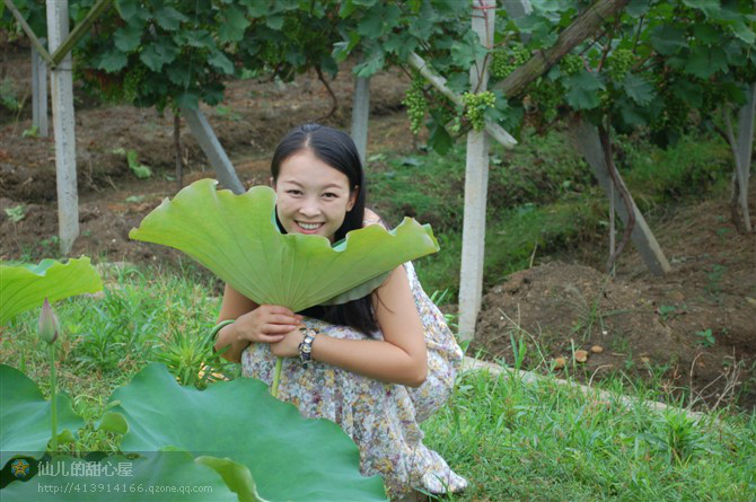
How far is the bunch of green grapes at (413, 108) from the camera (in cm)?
457.4
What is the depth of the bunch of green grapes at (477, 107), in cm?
422.3
